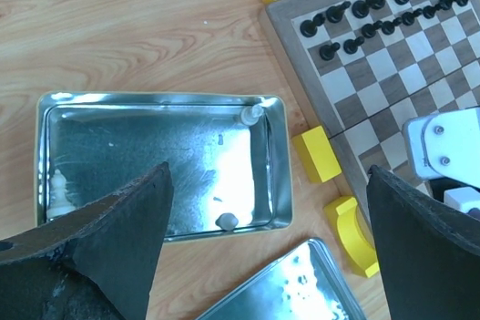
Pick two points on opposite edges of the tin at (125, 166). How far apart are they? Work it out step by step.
Real span ≈ 20.4 cm
Endpoints: (34, 164), (289, 170)
Span in the image = √((289 − 34)² + (170 − 164)²) = 255 px
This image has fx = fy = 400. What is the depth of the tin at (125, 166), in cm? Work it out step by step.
Depth = focal length × real span / span in the image = 400 × 20.4 / 255 = 32.0 cm
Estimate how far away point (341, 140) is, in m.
0.385
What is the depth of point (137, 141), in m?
0.338
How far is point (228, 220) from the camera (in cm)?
35.1
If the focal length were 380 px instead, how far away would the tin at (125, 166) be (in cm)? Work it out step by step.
Depth = focal length × real span / span in the image = 380 × 20.4 / 255 = 30.4 cm
